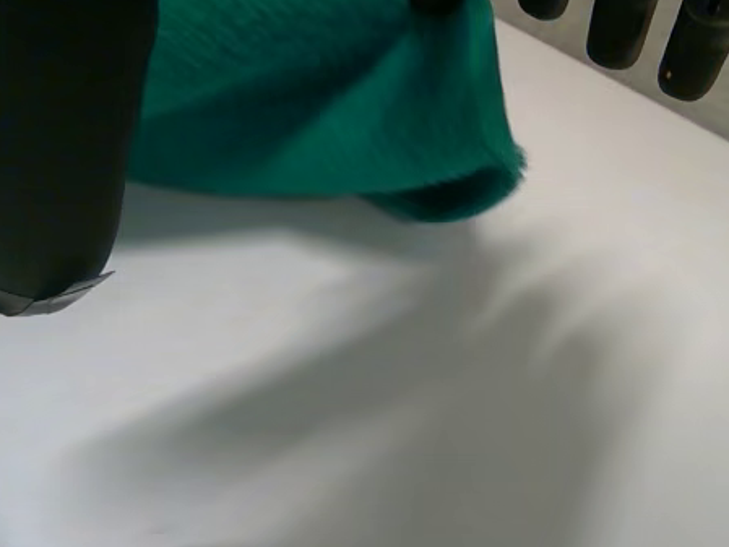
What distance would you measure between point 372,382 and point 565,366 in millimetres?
69

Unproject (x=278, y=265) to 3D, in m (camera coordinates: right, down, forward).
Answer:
(-0.027, -0.003, 0.210)

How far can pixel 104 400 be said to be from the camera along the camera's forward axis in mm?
156

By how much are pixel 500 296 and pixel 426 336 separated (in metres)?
0.04

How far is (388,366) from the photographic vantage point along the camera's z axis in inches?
7.35

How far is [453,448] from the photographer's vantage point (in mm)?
169

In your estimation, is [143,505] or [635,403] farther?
[635,403]

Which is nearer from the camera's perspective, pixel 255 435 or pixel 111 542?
pixel 111 542

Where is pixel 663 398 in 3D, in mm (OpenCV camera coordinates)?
(99, 42, 206)

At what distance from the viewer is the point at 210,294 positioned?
19.2 centimetres

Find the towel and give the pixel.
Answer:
[328, 72]

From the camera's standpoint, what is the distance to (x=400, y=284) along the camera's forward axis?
0.716 ft

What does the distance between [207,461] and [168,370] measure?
0.094 feet

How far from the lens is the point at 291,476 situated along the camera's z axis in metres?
0.15

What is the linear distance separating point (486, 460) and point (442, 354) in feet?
0.12

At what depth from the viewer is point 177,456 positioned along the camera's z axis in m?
0.15

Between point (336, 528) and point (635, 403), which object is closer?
point (336, 528)

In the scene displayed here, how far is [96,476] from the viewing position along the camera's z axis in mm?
141
